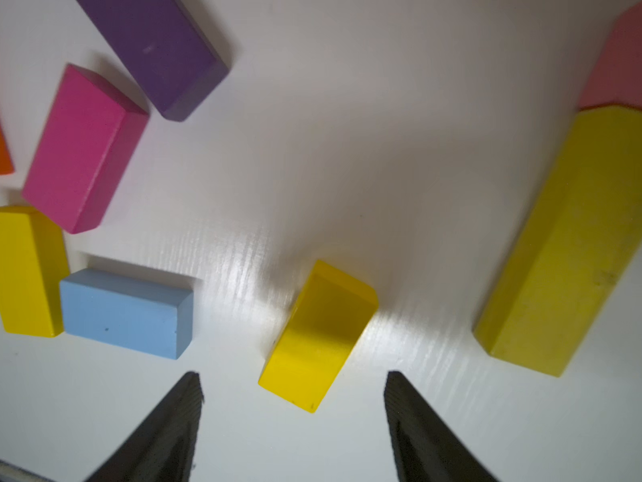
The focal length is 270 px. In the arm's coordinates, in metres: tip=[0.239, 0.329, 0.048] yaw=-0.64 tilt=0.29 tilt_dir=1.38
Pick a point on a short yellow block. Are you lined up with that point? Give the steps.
Short yellow block: pixel (317, 334)
Where the gripper would land: (295, 348)
Gap right in the image ≈ 0.010 m
Gap up in the image ≈ 0.006 m
Image right, in the arm's axes = (cos(yaw), sin(yaw)) = (cos(-0.64), sin(-0.64)) = (0.802, -0.597)
Image up, in the arm's axes = (-sin(yaw), cos(yaw)) = (0.597, 0.802)
Move = gap right × image right + gap up × image up = 0.010 × (0.802, -0.597) + 0.006 × (0.597, 0.802) = (0.012, -0.001) m
Target = tip + move = (0.239, 0.329) + (0.012, -0.001) = (0.251, 0.328) m
Distance to move = √(0.012² + (-0.001)²) = 0.012 m
Lined up (within 0.02 m)? 0.012 < 0.02, so yes
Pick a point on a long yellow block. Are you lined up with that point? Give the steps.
Long yellow block: pixel (575, 238)
Where the gripper would land: (295, 348)
Gap right in the image ≈ 0.103 m
Gap up in the image ≈ 0.049 m
Image right, in the arm's axes = (cos(yaw), sin(yaw)) = (cos(-0.64), sin(-0.64)) = (0.802, -0.597)
Image up, in the arm's axes = (-sin(yaw), cos(yaw)) = (0.597, 0.802)
Move = gap right × image right + gap up × image up = 0.103 × (0.802, -0.597) + 0.049 × (0.597, 0.802) = (0.112, -0.022) m
Target = tip + move = (0.239, 0.329) + (0.112, -0.022) = (0.351, 0.307) m
Distance to move = √(0.112² + (-0.022)²) = 0.114 m
Lined up (within 0.02 m)? 0.114 ≥ 0.02, so no
